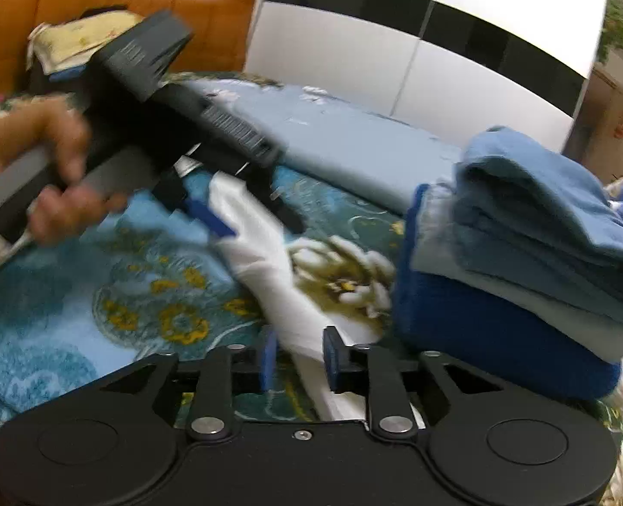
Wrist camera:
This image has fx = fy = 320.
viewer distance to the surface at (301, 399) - 181 millimeters
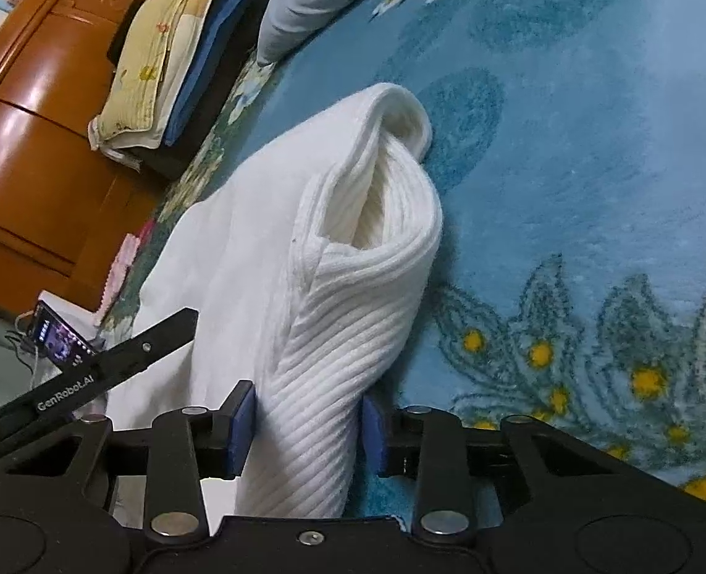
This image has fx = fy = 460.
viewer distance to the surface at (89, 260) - 894 millimeters
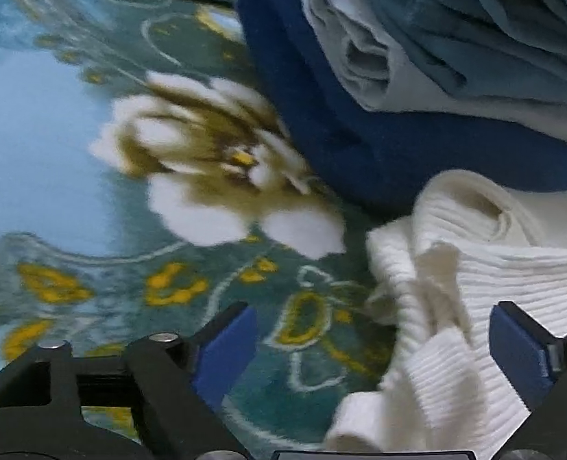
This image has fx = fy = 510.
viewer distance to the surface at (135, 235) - 213 millimeters
